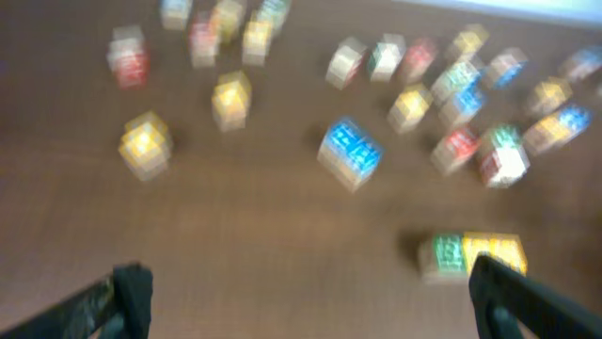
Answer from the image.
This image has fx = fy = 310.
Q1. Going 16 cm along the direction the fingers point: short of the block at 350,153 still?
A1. yes

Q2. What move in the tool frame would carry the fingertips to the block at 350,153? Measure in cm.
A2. right by 5.4 cm / down by 5.8 cm / forward by 23.5 cm

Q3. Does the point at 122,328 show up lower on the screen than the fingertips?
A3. yes

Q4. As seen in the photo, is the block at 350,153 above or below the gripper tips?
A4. above

